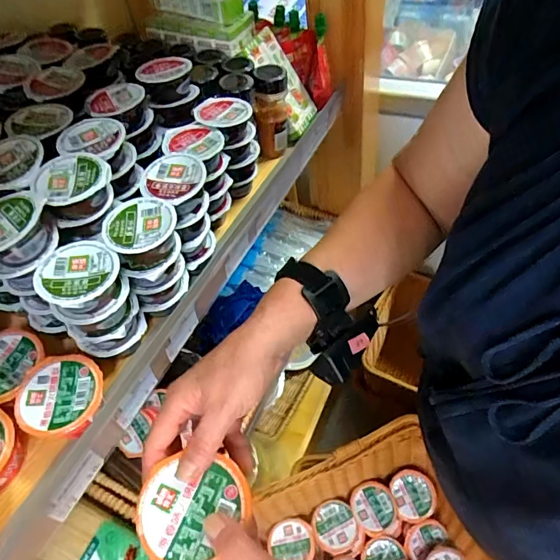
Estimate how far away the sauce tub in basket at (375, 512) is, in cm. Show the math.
Edges: (367, 481), (396, 537)
Physical size ≈ 11.2 cm
Size in the image = sqrt((396 - 367)^2 + (537 - 481)^2) = 63 px
Focal length ≈ 430 px
Distance from the camera = focal length * physical size / size in the image = 430 * 11.2 / 63 = 76.4 cm
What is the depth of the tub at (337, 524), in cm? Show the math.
Edges: (324, 501), (350, 552)
Physical size ≈ 9.6 cm
Size in the image = sqrt((350 - 324)^2 + (552 - 501)^2) = 57 px
Distance from the camera = focal length * physical size / size in the image = 430 * 9.6 / 57 = 72.4 cm
